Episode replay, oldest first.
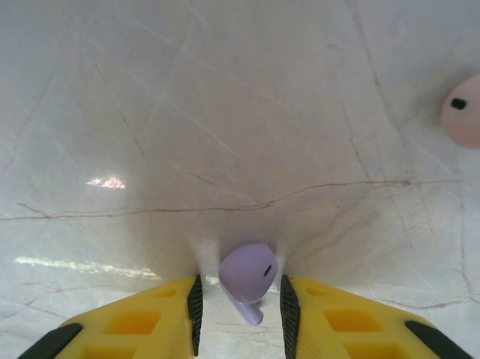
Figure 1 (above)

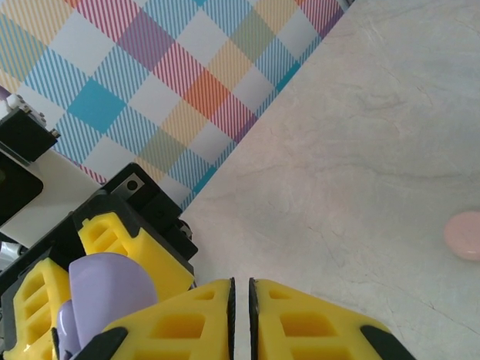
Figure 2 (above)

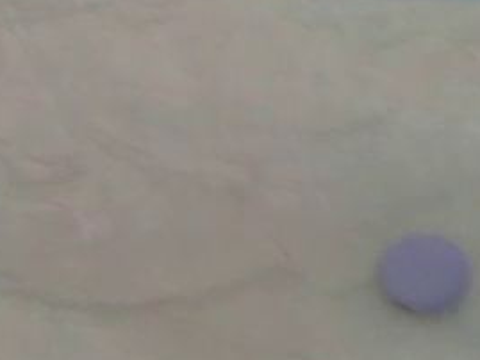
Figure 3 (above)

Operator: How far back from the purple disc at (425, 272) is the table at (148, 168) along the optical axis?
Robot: 0.125 m.
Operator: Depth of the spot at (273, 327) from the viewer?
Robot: 0.440 m.
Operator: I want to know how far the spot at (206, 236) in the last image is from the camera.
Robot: 0.496 m.
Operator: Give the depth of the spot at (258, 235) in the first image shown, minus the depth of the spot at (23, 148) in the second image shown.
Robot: -0.060 m.
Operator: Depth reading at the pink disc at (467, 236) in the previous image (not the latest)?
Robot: 0.295 m.
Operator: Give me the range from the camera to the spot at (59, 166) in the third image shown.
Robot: 0.575 m.
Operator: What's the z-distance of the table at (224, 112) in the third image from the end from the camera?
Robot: 0.066 m.
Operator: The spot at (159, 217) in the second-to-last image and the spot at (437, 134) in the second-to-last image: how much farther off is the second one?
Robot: 0.212 m.
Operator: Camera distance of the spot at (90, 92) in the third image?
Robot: 0.627 m.
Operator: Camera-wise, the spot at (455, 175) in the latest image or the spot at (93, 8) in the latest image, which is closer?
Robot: The spot at (455, 175) in the latest image.
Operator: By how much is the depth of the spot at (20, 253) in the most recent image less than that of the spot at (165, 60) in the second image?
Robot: 0.135 m.
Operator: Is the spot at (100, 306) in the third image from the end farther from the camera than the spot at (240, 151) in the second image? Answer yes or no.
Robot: No.
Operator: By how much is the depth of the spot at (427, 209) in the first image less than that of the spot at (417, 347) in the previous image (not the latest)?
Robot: 0.212 m.
